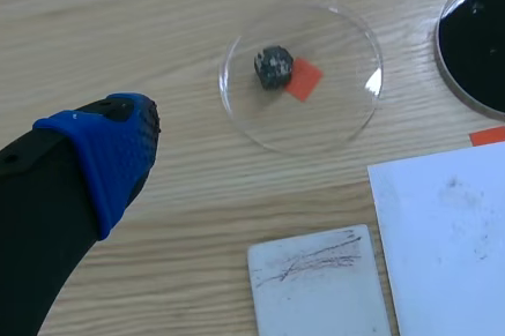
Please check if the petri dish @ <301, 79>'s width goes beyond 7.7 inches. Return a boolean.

false

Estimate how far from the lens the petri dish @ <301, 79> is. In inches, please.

approx. 10.3 inches

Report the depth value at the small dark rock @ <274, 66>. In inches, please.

approx. 9.5 inches

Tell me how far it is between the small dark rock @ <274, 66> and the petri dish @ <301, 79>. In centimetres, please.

approx. 2.6 centimetres

